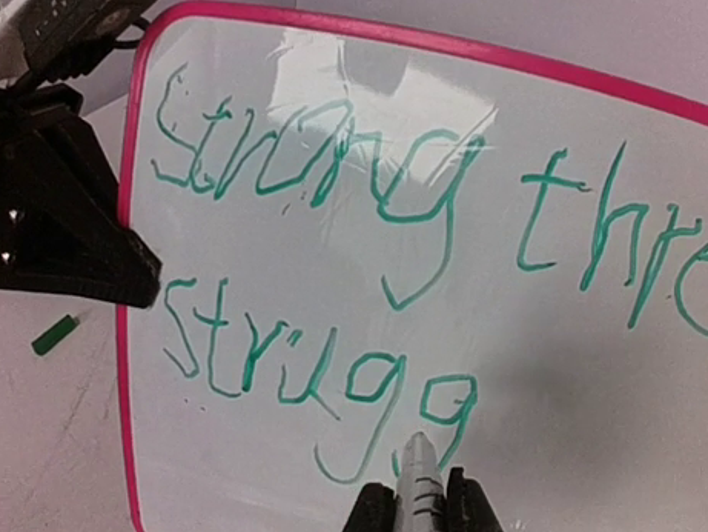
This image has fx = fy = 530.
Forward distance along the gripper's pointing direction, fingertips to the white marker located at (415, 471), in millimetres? ~8 millimetres
